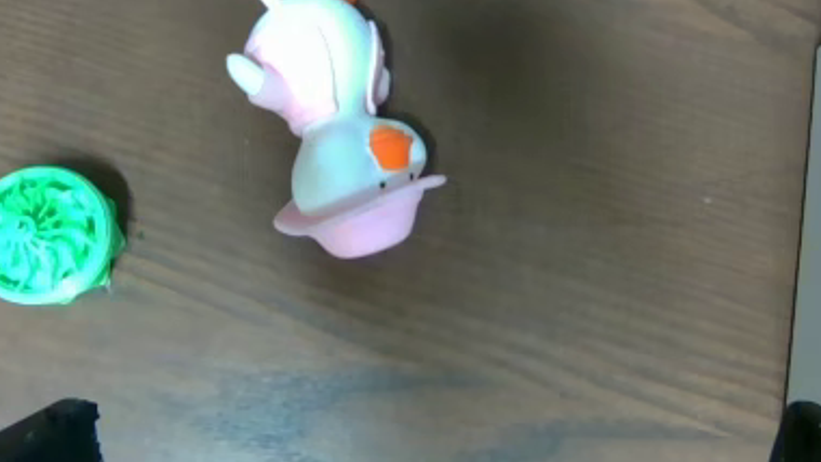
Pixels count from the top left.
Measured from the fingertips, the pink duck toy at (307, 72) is 7.4 in away.
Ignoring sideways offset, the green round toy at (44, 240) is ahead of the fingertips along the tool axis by 6.0 in.
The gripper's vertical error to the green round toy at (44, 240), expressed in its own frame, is 2.2 in down.
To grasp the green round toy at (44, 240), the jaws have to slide left.
